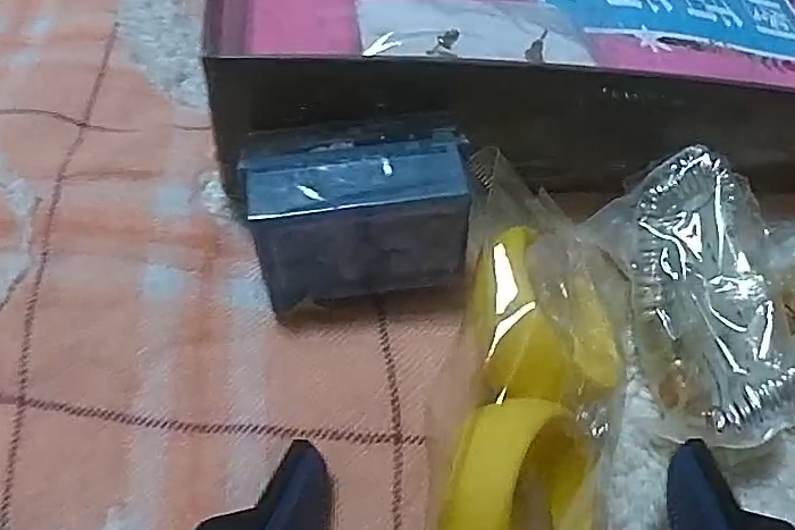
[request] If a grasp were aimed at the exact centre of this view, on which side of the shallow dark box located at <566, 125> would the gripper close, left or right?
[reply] Left
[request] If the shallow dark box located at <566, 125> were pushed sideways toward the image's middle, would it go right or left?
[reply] Left
